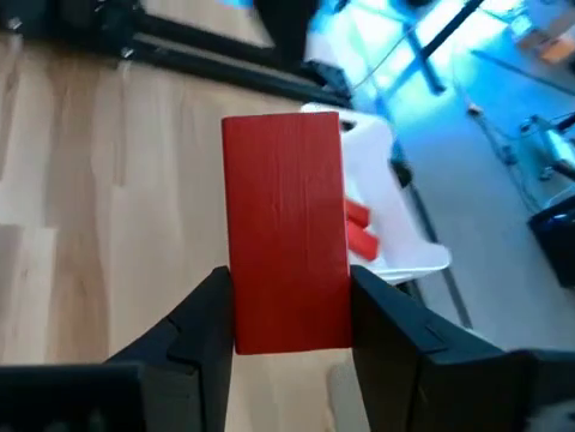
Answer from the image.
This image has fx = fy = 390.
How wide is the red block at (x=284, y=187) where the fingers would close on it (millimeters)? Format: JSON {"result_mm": 30}
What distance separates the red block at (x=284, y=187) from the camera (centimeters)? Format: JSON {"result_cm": 10.1}
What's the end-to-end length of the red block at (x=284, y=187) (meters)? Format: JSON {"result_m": 0.061}
